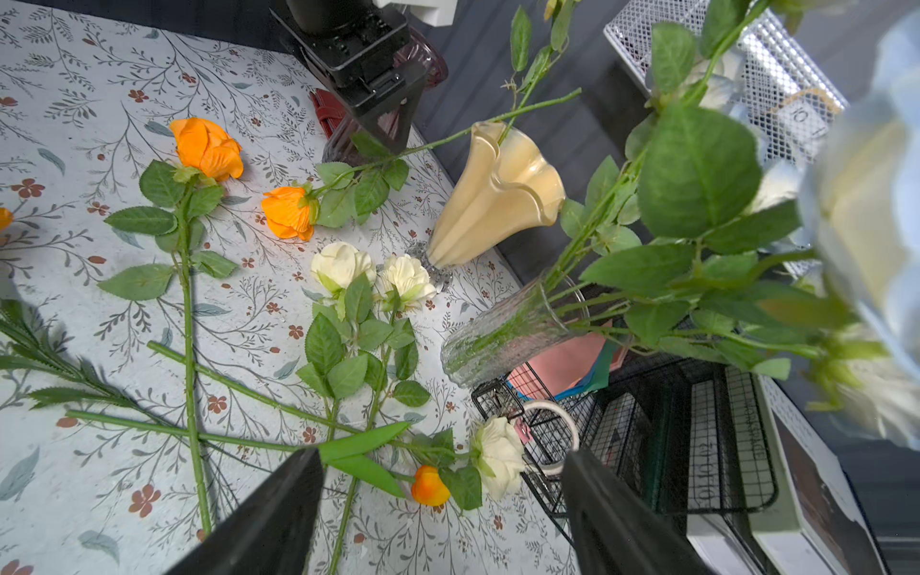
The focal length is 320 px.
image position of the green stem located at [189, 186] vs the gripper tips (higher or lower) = higher
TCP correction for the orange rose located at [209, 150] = left by 26.9 cm, up by 4.9 cm
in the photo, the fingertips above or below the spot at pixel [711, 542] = above
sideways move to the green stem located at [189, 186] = left by 28.3 cm
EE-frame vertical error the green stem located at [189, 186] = up by 1.7 cm
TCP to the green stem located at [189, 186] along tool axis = 29.3 cm
